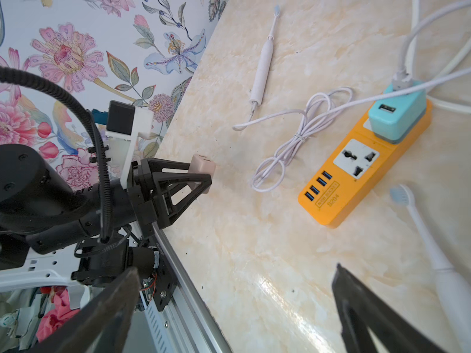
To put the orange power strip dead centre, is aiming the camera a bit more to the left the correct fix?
no
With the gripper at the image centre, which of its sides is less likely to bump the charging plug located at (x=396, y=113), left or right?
left
